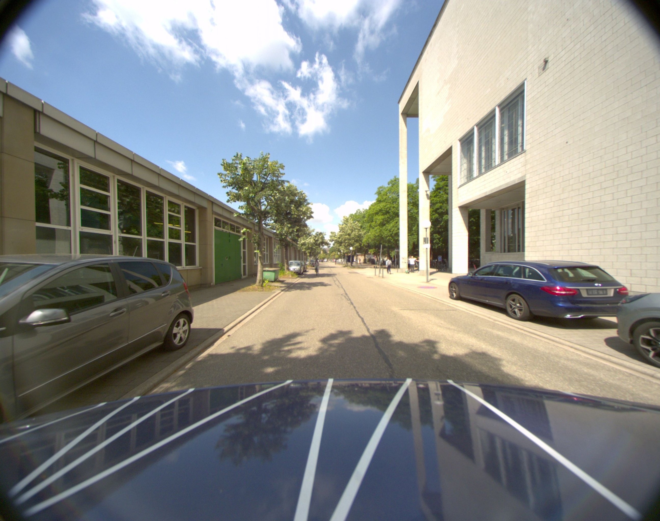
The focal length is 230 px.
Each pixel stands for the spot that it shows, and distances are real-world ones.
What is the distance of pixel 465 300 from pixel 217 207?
42.6 ft

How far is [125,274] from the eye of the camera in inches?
125

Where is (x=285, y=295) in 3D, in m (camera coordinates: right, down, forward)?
(-2.21, 1.53, 11.07)

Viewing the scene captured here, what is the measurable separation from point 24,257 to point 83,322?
412cm

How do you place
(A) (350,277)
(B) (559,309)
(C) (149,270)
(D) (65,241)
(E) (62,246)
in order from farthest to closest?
(A) (350,277) → (E) (62,246) → (D) (65,241) → (B) (559,309) → (C) (149,270)

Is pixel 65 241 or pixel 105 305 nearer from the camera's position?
pixel 105 305

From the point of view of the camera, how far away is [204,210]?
12.0 metres

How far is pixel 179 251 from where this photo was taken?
10.7 m

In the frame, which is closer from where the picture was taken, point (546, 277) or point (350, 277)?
point (546, 277)

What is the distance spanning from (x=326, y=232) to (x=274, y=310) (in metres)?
39.5

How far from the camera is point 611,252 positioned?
671 centimetres

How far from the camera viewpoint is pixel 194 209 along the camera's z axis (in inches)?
469

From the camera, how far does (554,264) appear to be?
839 centimetres

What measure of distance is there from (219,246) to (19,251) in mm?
9943

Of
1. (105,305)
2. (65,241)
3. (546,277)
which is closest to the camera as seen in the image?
(105,305)

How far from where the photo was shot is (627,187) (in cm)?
637

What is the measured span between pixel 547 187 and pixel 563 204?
0.95 meters

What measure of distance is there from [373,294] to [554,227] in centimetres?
719

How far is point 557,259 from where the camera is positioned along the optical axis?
8.30 metres

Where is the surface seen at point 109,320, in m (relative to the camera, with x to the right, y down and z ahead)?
(-2.58, 0.67, 2.70)

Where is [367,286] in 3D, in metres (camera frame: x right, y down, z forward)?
(2.19, 1.44, 14.07)

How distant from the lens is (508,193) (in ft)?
36.6
